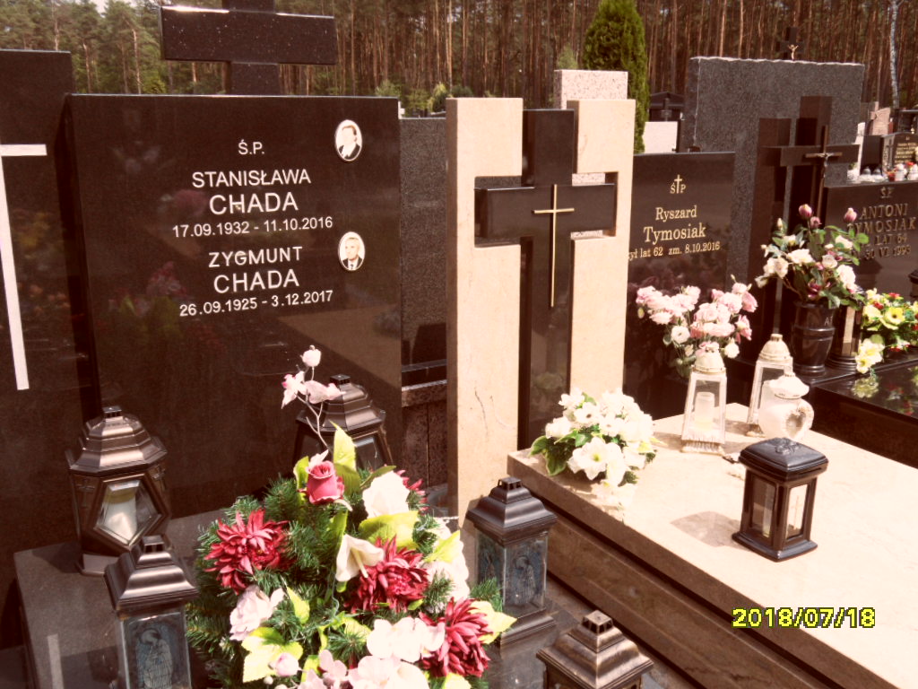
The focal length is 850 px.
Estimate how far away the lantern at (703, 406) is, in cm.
275.7
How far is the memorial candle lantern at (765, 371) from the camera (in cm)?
281.5
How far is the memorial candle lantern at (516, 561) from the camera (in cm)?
178.9
